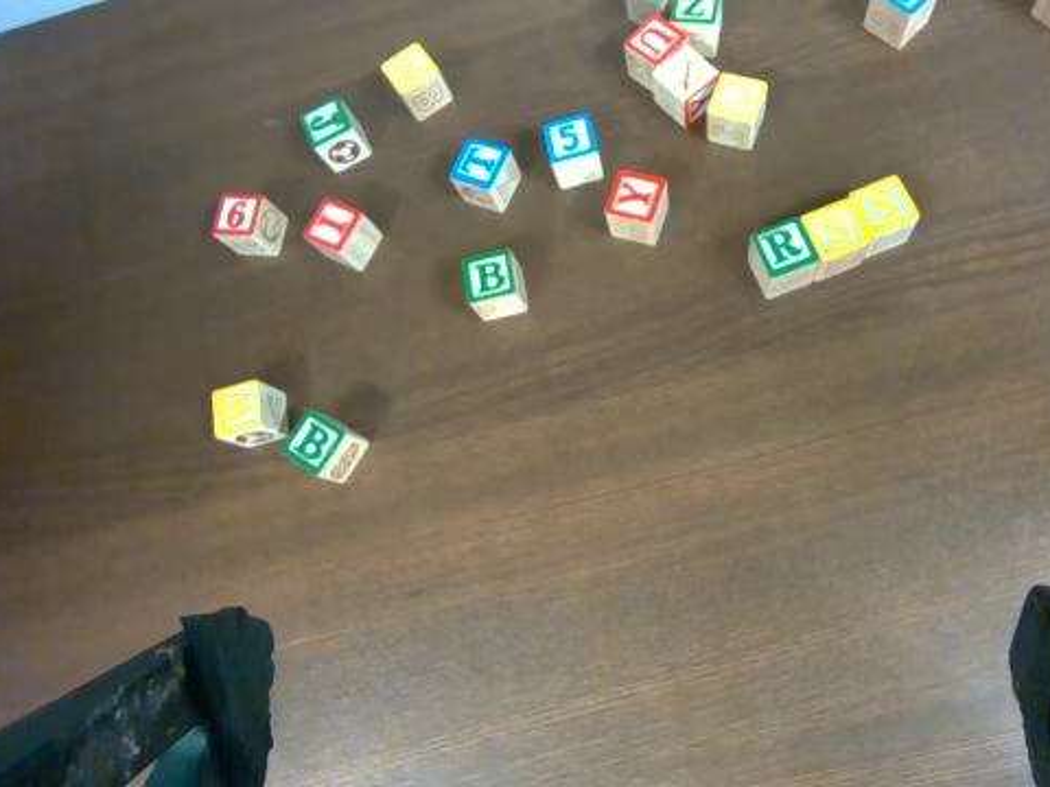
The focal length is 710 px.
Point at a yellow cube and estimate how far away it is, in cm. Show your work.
Position in the image: (834, 226)
Edge pixels: (827, 206), (848, 269)
Size in pixels = sqrt((848 - 827)**2 + (269 - 206)**2) = 66 px
Physical size ~ 3.7 cm
Distance = focal length * physical size / size in pixels = 710 * 3.7 / 66 = 39.8 cm
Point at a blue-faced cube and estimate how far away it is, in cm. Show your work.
Position in the image: (572, 141)
Edge pixels: (565, 119), (581, 182)
Size in pixels = sqrt((581 - 565)**2 + (182 - 119)**2) = 65 px
Physical size ~ 3.9 cm
Distance = focal length * physical size / size in pixels = 710 * 3.9 / 65 = 42.6 cm
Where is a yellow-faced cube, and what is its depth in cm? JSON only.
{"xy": [248, 403], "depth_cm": 41.6}
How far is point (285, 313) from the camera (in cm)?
46.5
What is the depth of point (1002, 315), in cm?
40.4
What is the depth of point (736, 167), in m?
0.450
